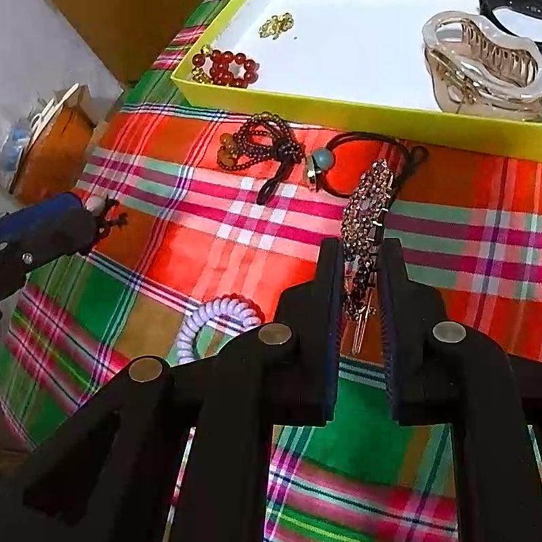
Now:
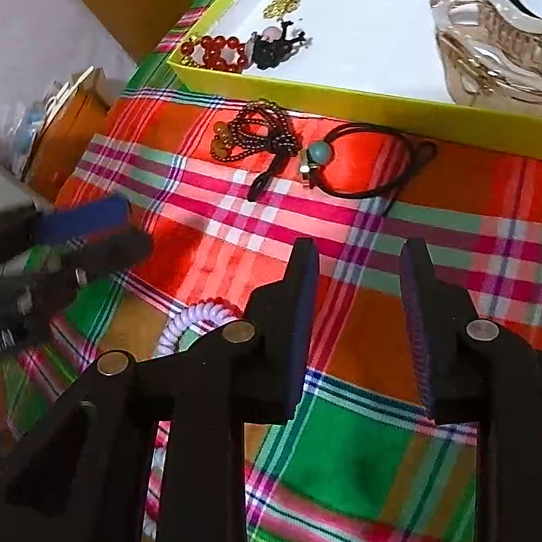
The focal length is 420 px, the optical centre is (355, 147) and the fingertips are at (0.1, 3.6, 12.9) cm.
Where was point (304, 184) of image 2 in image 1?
[311, 188]
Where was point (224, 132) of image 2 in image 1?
[230, 143]
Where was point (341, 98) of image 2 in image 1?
[338, 109]
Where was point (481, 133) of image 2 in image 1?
[466, 137]
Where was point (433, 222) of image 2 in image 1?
[428, 216]
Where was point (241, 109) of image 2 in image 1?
[244, 122]
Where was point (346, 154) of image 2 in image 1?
[346, 160]
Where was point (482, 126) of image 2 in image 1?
[467, 131]
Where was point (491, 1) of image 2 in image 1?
[473, 21]
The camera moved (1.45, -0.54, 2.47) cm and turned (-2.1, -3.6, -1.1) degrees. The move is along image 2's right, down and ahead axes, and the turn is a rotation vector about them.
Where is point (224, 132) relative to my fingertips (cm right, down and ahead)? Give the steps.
Same point in image 1: (230, 143)
Lens distortion: small
Without the rotation = (230, 143) rotated by (2.1, 3.6, 1.1) degrees = (258, 126)
Disparity in x = 258 − 224 = 34 px
Pixels from centre = 258 − 355 = -97 px
Depth = (focal length × move right − pixels from centre × move ahead) ÷ disparity = (420 × 1.45 − (-97) × 2.47) ÷ 34 = (609 − (-239.59)) ÷ 34 = 848.59 ÷ 34 = 25.0 cm
Right of the camera ≈ -8.1 cm
Down from the camera ≈ -1.0 cm
From the fingertips = (right, down, depth) − fingertips = (-8.1, -1.0, 25.0) − (0.1, 3.6, 12.9) = (-8.2, -4.6, 12.1) cm
Between the fingers? no
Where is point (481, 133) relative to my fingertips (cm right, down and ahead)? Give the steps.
Same point in image 1: (466, 137)
Lens distortion: small
Without the rotation = (466, 137) rotated by (2.1, 3.6, 1.1) degrees = (495, 124)
Disparity in x = 495 − 481 = 14 px
Pixels from centre = 495 − 355 = 140 px
Depth = (focal length × move right − pixels from centre × move ahead) ÷ disparity = (420 × 1.45 − 140 × 2.47) ÷ 14 = (609 − 345.8) ÷ 14 = 263.2 ÷ 14 = 18.8 cm
Right of the camera ≈ 5.8 cm
Down from the camera ≈ -0.7 cm
From the fingertips = (right, down, depth) − fingertips = (5.8, -0.7, 18.8) − (0.1, 3.6, 12.9) = (5.7, -4.3, 5.9) cm
Between the fingers? no
